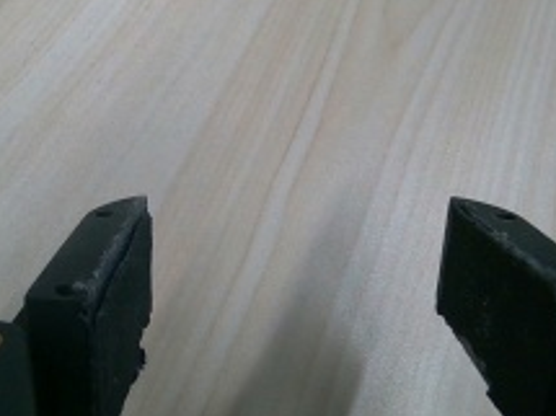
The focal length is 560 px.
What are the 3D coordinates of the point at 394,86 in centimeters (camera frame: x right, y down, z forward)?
(3.3, -3.4, 16.0)

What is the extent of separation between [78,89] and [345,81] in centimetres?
7.1

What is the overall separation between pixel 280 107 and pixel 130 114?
3.9 cm

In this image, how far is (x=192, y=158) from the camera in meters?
0.139

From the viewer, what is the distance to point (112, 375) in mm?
75

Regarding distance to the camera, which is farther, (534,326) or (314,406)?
(314,406)

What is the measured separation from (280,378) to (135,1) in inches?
4.19

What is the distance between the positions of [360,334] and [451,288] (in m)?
0.038

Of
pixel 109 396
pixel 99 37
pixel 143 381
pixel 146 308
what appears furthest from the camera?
pixel 99 37

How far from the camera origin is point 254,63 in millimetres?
153

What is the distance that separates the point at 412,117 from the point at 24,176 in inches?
4.03

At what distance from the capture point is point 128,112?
14.0 cm

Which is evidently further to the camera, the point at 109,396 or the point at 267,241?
the point at 267,241

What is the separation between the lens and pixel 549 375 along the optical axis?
0.073m

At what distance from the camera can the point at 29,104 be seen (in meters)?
0.135

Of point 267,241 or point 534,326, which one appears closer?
point 534,326

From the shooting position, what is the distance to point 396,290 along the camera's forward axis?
0.138m

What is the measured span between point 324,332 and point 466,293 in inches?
1.73

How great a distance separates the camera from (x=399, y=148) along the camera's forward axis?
153 mm

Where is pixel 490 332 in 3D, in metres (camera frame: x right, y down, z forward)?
(0.032, 0.019, 0.087)

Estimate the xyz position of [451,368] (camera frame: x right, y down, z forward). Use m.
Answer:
(0.040, 0.037, 0.133)

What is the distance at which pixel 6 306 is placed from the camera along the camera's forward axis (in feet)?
0.384

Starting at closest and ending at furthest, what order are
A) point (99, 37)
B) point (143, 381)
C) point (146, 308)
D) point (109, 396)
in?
point (109, 396)
point (146, 308)
point (143, 381)
point (99, 37)
